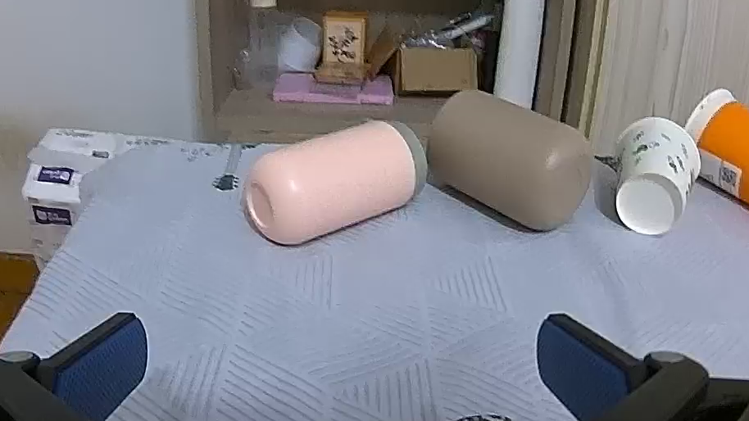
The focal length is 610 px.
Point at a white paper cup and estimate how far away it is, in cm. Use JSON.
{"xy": [657, 153], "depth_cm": 40.5}
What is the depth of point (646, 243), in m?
0.398
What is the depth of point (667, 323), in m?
0.317
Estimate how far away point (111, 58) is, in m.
1.146
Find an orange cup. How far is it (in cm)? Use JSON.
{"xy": [748, 160], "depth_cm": 43.2}
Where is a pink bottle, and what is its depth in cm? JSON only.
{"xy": [307, 190], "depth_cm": 36.7}
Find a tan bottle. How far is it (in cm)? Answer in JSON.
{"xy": [525, 164], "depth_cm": 38.8}
